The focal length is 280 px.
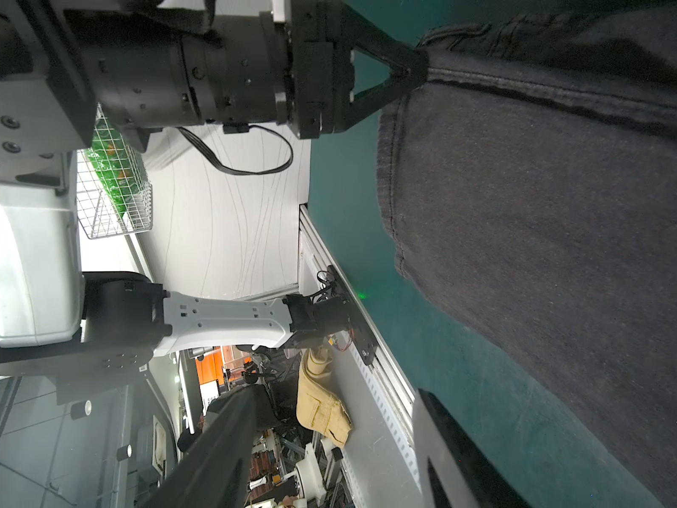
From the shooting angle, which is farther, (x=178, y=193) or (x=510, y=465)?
(x=178, y=193)

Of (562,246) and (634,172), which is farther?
(562,246)

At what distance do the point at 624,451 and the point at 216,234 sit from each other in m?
0.689

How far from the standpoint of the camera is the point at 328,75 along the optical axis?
155 mm

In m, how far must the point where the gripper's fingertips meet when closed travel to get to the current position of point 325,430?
0.701

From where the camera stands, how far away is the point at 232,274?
2.509 ft

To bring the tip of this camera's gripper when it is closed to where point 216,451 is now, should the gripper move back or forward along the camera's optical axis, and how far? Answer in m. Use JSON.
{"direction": "back", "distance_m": 0.030}

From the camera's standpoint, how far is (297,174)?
2.104 ft

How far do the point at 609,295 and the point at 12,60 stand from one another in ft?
1.054

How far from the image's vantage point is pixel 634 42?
0.154 meters

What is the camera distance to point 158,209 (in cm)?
57.3

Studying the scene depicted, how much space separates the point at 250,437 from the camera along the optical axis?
3.32 inches

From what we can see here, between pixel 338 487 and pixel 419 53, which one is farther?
pixel 338 487

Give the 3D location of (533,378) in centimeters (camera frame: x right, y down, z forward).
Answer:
(15.5, 9.2, 23.9)

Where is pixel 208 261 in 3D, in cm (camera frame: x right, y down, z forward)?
(-33.2, 1.8, 70.6)

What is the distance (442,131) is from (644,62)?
0.110 meters

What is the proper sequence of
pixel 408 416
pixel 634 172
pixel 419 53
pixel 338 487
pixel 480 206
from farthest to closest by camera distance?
1. pixel 338 487
2. pixel 408 416
3. pixel 480 206
4. pixel 419 53
5. pixel 634 172

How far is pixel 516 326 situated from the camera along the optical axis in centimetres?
24.2

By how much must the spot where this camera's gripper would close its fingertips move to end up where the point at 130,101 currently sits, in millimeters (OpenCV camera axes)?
(-105, -126, 48)

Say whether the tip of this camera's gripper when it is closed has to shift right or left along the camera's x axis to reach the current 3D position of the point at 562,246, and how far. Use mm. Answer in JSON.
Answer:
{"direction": "right", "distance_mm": 153}

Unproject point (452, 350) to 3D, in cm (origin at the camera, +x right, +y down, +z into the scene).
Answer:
(12.3, 9.8, 32.0)

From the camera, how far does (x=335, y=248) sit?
55.7 cm

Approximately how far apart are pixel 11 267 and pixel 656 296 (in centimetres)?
40.3

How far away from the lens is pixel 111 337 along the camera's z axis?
269mm

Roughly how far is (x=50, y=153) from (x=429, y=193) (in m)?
0.272

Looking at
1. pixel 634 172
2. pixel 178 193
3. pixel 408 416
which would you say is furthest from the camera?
pixel 178 193

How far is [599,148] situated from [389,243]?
0.243 m
